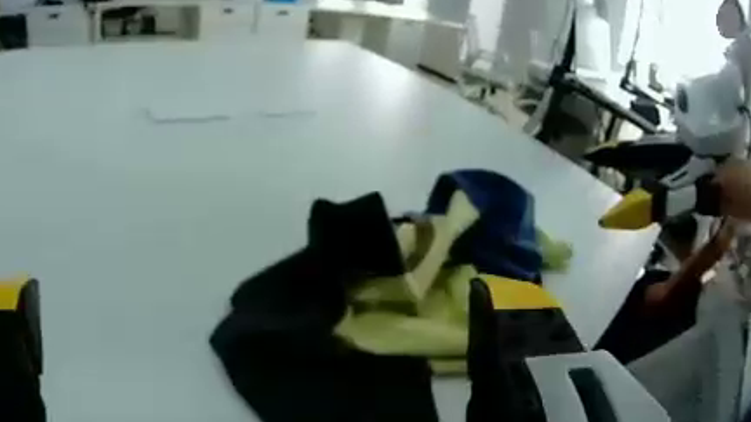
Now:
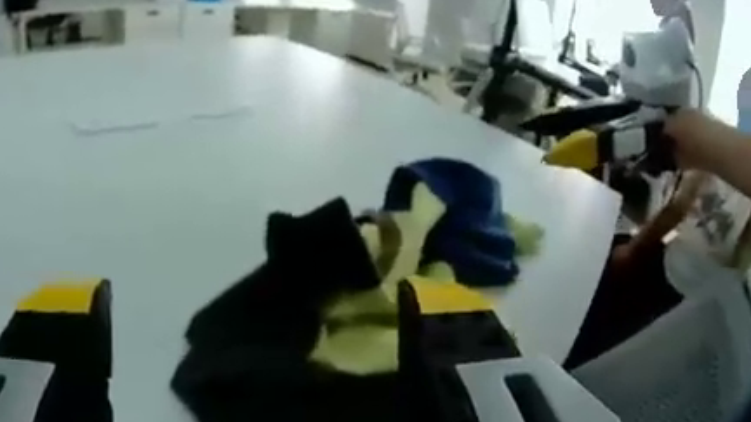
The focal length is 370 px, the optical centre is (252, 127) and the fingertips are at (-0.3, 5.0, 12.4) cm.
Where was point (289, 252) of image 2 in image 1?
[329, 237]
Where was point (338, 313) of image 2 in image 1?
[364, 297]
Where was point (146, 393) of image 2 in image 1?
[188, 349]
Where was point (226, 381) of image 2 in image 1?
[260, 345]
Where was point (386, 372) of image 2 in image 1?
[400, 353]
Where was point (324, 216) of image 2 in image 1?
[361, 206]
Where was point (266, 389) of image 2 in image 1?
[292, 355]
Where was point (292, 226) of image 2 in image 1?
[333, 213]
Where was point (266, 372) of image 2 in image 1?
[296, 341]
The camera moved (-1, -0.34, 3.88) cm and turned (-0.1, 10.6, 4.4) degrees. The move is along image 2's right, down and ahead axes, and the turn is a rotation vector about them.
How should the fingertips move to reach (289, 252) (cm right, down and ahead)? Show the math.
Match in image 1: (329, 237)
Lens distortion: too large to triangulate
Depth by eye ~ 21.9 cm
Right of the camera ~ 2.3 cm
Down from the camera ~ 7.8 cm
From the fingertips = (right, down, depth) - fingertips = (2.3, 7.8, 21.9) - (-0.3, 5.0, 12.4) = (2.6, 2.8, 9.5) cm
Between the fingers? no
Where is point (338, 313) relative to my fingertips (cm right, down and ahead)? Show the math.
Match in image 1: (364, 297)
Lens distortion: too large to triangulate
Depth by eye ~ 22.6 cm
Right of the camera ~ 5.9 cm
Down from the camera ~ 12.8 cm
From the fingertips = (right, down, depth) - fingertips = (5.9, 12.8, 22.6) - (-0.3, 5.0, 12.4) = (6.2, 7.8, 10.2) cm
Between the fingers? no
